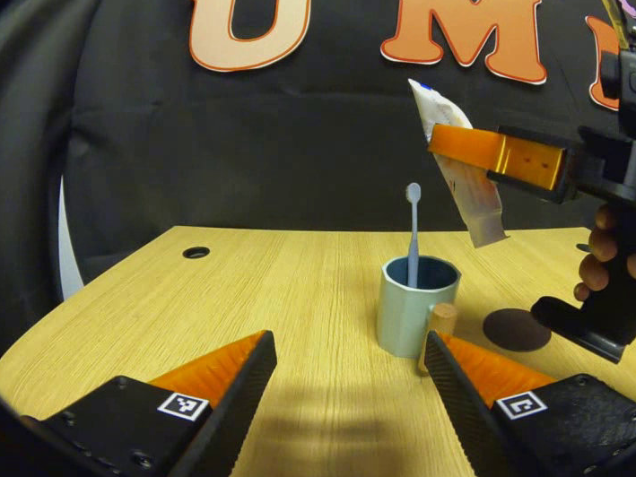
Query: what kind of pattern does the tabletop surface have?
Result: light wood grain
Query: If I'm looking through this camera, how far away is the surface at (133, 143)? Give it in mm.
Result: 571 mm
Query: Where along the depth axis is the surface at (369, 65), counting from the camera? Give it in mm.
Result: 464 mm
Query: Estimate how far from the lens the wooden handle at (439, 323) is. Give it in mm.
Result: 219 mm
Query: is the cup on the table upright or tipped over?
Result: The cup is standing upright.
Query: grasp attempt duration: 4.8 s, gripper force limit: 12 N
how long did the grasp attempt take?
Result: The grasp attempt took 4.8 s.
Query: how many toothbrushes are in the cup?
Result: one
